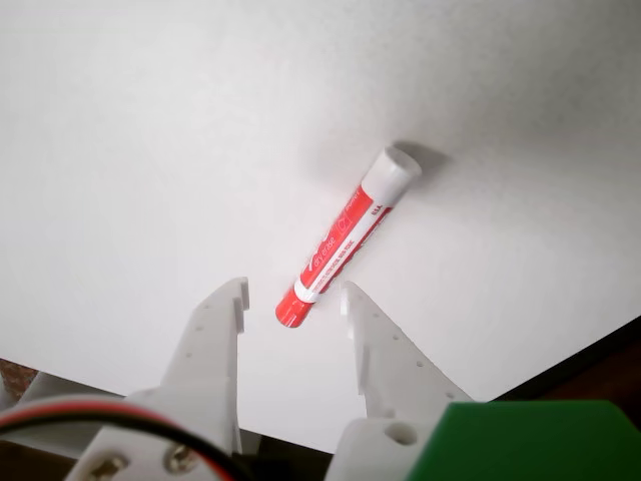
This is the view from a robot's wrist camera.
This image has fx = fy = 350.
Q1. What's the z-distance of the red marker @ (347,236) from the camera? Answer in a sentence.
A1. The photo places the red marker @ (347,236) at a depth of 161 millimetres.

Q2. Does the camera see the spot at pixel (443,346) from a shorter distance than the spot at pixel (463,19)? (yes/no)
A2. no

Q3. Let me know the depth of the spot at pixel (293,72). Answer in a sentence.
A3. In this image, the depth of the spot at pixel (293,72) is roughly 135 millimetres.

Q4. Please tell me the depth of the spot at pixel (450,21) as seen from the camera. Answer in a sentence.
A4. The range from the camera to the spot at pixel (450,21) is 120 millimetres.

